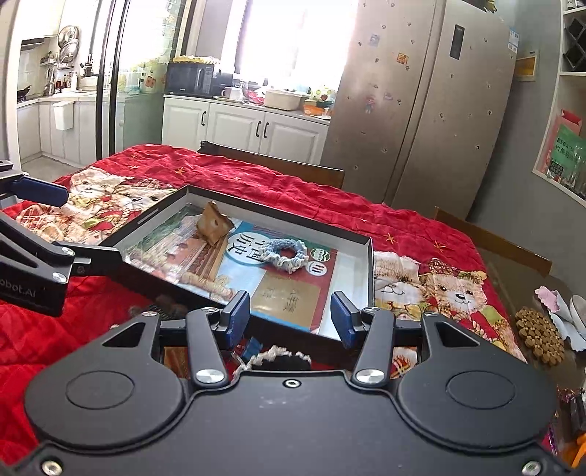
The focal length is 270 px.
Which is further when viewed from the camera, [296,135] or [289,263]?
[296,135]

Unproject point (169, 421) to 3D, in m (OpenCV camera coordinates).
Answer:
(-0.023, 0.036, 0.039)

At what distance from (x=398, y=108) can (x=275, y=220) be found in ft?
3.702

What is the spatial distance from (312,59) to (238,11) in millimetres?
818

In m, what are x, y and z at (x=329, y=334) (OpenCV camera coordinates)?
(0.041, 0.111, 0.277)

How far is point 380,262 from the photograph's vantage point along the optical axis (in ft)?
1.370

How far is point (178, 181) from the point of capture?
1.754 feet

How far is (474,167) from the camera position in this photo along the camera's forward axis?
1.211m

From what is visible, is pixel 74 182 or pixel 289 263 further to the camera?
pixel 74 182

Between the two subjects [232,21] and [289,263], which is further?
[232,21]

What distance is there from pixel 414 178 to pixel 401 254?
1039 mm

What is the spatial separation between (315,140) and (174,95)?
1.181 metres

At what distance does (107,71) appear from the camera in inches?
51.31

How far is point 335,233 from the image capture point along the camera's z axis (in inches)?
16.47

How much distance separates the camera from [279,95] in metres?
1.732

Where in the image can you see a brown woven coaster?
[540,335]

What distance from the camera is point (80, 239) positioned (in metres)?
0.317

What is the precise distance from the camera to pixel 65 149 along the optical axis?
212.6 centimetres
